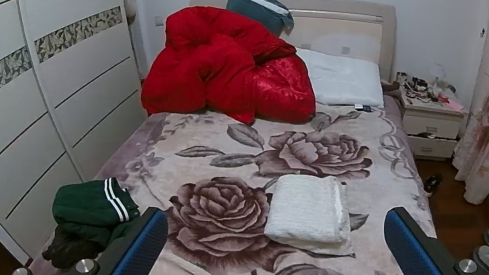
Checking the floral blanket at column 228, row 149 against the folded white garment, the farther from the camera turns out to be the floral blanket.
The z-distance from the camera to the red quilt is 132cm.
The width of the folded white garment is 25cm.
